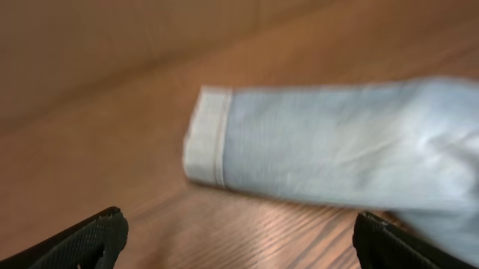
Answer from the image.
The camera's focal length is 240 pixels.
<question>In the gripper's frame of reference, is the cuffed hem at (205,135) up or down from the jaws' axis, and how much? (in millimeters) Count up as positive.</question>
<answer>-27</answer>
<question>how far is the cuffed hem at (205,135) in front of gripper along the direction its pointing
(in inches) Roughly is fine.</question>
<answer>5</answer>
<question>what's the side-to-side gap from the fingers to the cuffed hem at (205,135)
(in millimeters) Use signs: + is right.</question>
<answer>-32</answer>
